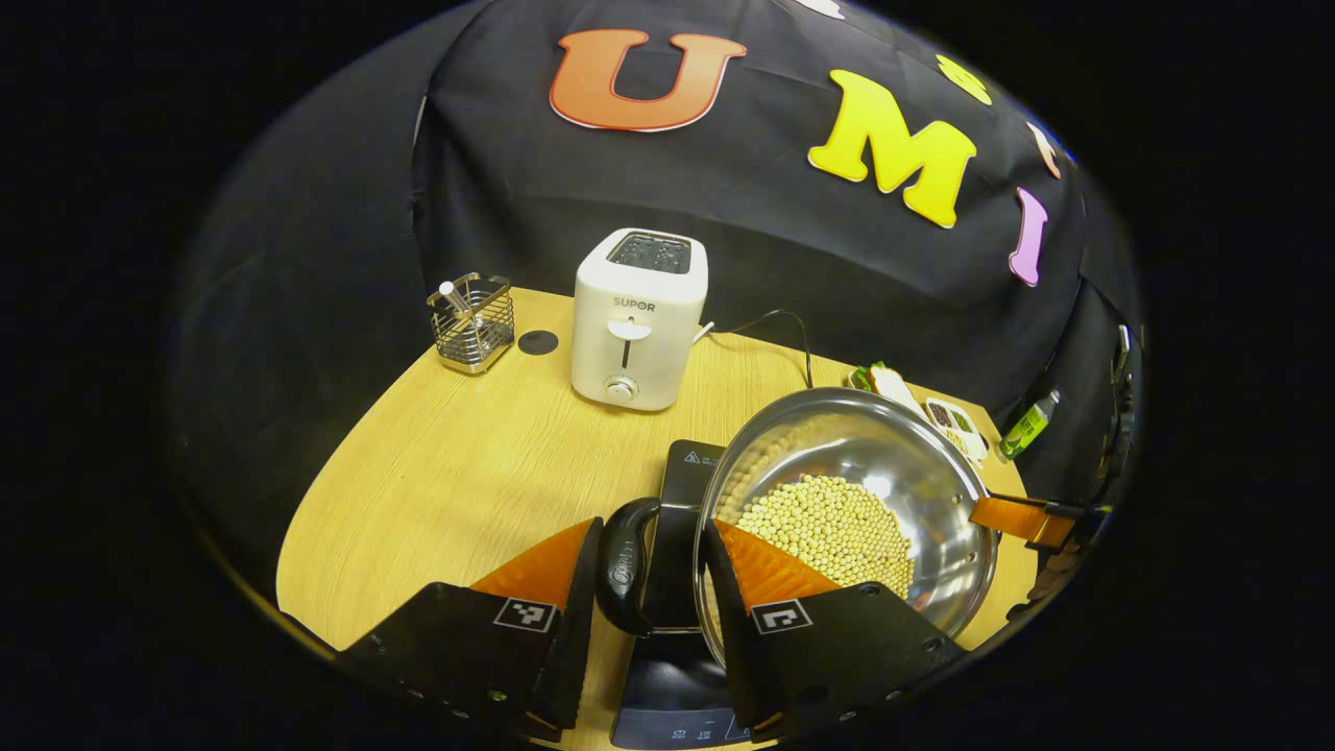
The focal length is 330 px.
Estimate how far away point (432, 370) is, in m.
0.324
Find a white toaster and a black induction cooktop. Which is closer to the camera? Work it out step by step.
White toaster: pixel (638, 318), depth ≈ 27.2 cm
Black induction cooktop: pixel (681, 485), depth ≈ 23.6 cm
Depths: 23.6 < 27.2
Closer: black induction cooktop
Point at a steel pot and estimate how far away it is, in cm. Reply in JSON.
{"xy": [897, 459], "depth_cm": 23.2}
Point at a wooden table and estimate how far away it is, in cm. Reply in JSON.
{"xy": [447, 490], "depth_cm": 22.5}
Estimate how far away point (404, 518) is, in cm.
18.9
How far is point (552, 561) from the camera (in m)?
0.100
